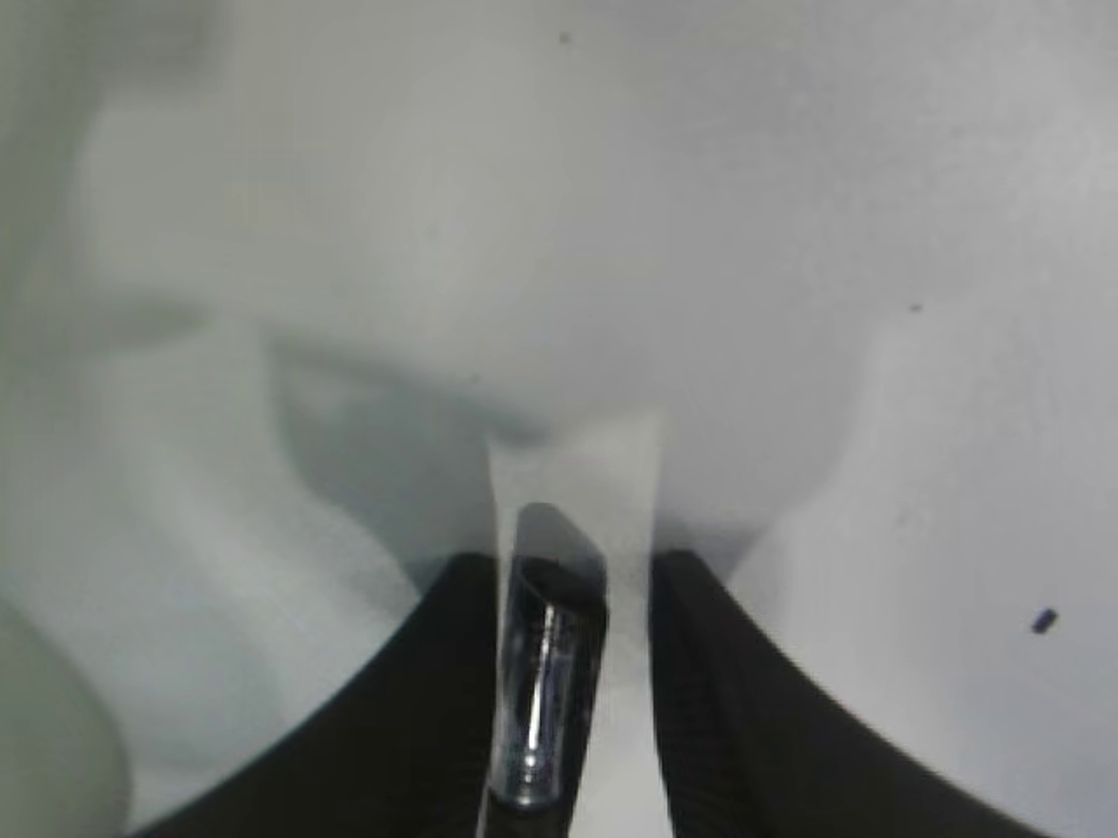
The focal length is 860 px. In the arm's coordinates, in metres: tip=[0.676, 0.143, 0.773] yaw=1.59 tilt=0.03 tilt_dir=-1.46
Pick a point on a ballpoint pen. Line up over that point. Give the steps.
Ballpoint pen: at (540, 700)
Where the gripper would land: (576, 616)
Offset right in the picture ≈ -0.004 m
Offset up in the picture ≈ -0.004 m
Picture right, in the arm's axes = (cos(yaw), sin(yaw)) = (cos(1.59), sin(1.59)) = (-0.019, 1.000)
Picture up, in the arm's axes = (-sin(yaw), cos(yaw)) = (-1.000, -0.019)
Move = offset right × picture right + offset up × picture up = -0.004 × (-0.019, 1.000) + (-0.004) × (-1.000, -0.019) = (0.004, -0.004) m
Goal = tip + move = (0.676, 0.143) + (0.004, -0.004) = (0.680, 0.139) m
Length of the move = √(0.004² + (-0.004)²) = 0.006 m
Lined up before the move (within 0.02 m)? 0.006 < 0.02, so yes
